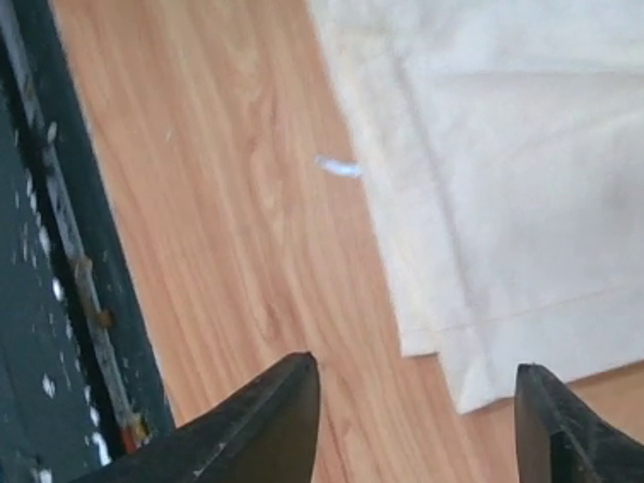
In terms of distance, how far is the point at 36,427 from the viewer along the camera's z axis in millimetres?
346

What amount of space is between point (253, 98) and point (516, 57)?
0.11 m

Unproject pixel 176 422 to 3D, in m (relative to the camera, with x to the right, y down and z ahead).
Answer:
(-0.058, 0.075, 0.311)

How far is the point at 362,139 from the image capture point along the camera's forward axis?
0.28m

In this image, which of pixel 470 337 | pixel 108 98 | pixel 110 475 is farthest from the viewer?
pixel 108 98

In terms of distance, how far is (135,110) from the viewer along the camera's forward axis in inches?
13.07

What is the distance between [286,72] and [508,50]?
0.09m

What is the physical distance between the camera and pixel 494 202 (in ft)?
0.83

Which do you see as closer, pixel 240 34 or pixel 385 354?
pixel 385 354

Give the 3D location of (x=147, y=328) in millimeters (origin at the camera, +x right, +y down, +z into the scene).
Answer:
(-71, 37, 320)

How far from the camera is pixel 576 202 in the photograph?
239mm

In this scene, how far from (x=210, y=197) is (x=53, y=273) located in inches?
3.53

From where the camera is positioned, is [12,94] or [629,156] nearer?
[629,156]

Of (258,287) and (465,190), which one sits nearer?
(465,190)

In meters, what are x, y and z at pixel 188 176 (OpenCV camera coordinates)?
(-0.053, -0.026, 0.316)

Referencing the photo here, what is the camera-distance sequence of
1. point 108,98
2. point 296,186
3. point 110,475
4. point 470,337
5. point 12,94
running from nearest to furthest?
point 110,475 < point 470,337 < point 296,186 < point 108,98 < point 12,94

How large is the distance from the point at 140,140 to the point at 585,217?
7.49 inches

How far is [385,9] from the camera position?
0.912 ft

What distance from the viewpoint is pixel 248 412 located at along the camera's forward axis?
4.58 inches

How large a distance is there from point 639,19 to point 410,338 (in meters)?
0.14

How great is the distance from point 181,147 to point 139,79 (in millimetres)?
38

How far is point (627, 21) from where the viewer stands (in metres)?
0.23

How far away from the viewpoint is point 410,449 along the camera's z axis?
0.26 metres
